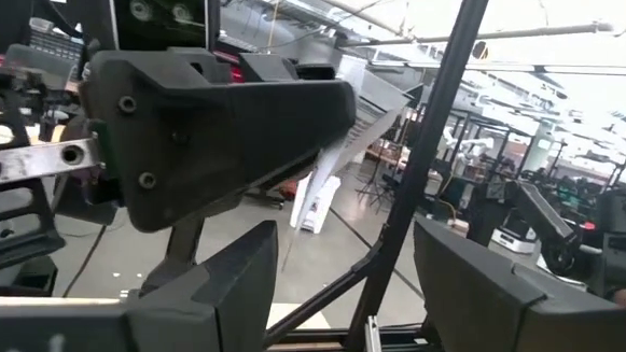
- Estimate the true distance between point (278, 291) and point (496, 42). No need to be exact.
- 430 cm
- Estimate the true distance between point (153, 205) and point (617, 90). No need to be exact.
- 587 cm
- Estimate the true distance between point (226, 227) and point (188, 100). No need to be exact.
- 323 cm
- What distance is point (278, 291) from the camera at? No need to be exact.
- 247 cm
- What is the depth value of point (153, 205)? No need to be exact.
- 11 cm
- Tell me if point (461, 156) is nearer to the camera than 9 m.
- yes
